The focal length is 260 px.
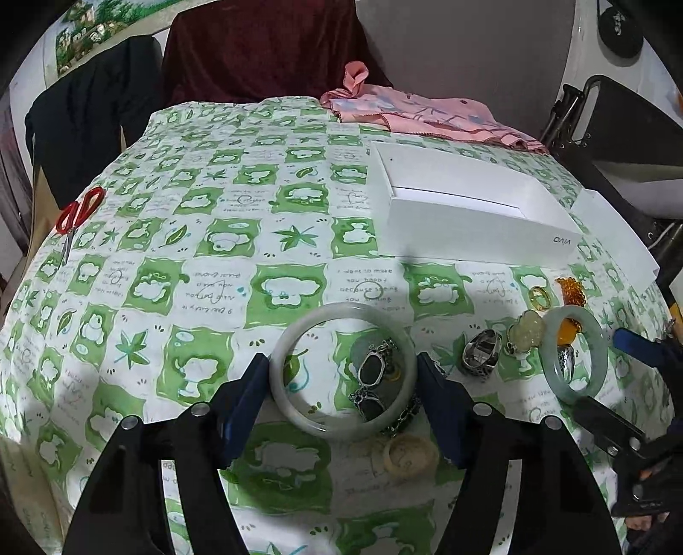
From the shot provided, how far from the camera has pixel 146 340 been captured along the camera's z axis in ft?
0.392

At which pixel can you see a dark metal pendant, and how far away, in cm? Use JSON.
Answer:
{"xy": [372, 367], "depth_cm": 12.3}

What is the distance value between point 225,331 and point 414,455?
11.3cm

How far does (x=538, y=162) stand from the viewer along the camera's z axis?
0.392m

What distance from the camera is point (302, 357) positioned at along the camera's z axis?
0.127 meters

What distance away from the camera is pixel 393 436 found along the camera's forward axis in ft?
0.342

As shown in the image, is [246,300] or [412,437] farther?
[246,300]

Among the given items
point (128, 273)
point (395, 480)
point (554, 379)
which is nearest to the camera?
point (395, 480)

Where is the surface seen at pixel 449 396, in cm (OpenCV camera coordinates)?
(3.8, 3.7, 8.3)

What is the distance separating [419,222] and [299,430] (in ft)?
0.433

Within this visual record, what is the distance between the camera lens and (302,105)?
39.3 cm

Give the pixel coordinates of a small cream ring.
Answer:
[412,455]

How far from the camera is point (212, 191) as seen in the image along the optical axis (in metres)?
0.211

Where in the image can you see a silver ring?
(483, 352)

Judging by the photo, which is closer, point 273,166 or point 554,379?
point 554,379

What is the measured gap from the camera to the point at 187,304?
0.137 metres

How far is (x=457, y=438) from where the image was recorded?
0.066m

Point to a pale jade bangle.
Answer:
(342, 316)

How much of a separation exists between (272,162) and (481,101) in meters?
0.786

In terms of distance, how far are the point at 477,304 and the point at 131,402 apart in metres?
0.214

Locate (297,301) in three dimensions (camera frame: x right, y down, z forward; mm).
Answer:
(-25, 6, 146)
